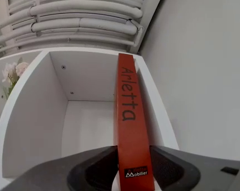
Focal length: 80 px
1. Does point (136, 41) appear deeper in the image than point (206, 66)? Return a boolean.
true
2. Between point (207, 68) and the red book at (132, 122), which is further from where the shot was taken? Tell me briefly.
Of the two, the red book at (132, 122) and point (207, 68), the farther is point (207, 68).
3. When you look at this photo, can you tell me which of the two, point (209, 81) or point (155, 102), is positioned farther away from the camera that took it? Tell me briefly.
Measured from the camera, the farther of point (209, 81) and point (155, 102) is point (209, 81).
